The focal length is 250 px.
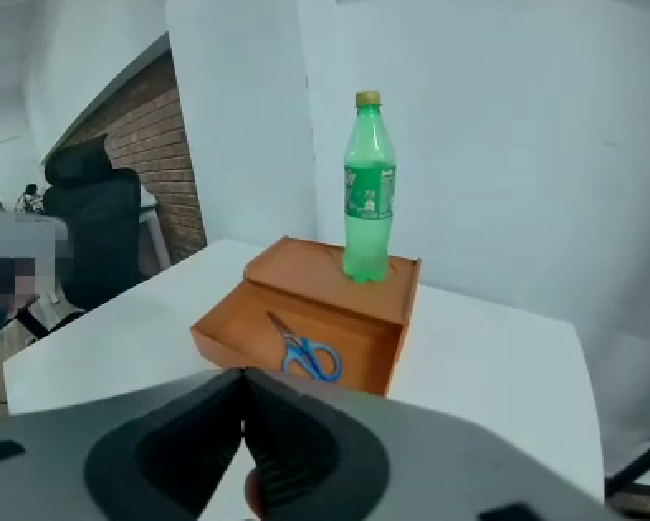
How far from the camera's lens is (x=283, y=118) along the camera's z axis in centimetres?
43.6

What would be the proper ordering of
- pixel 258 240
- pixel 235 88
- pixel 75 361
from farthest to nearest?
pixel 258 240, pixel 235 88, pixel 75 361

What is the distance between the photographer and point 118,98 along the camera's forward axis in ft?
2.852

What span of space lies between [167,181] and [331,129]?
958mm

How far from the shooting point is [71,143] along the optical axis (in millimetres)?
1406

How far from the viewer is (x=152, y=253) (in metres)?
1.229

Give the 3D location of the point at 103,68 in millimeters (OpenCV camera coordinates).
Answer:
(-925, -896, 643)

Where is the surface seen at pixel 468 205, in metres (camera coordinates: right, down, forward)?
(0.236, -0.084, 0.401)

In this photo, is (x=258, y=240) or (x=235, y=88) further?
(x=258, y=240)

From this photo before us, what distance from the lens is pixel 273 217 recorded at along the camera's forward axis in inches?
21.88

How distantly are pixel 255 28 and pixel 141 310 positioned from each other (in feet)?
1.943

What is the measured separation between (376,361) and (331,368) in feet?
0.184

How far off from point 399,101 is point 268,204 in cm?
33.2

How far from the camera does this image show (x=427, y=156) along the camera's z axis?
39.1 cm

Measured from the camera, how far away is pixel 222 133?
0.514 m

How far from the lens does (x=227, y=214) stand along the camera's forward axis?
0.627 m

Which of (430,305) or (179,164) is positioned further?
(179,164)

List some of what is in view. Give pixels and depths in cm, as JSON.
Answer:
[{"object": "box", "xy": [232, 325], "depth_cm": 35.0}]
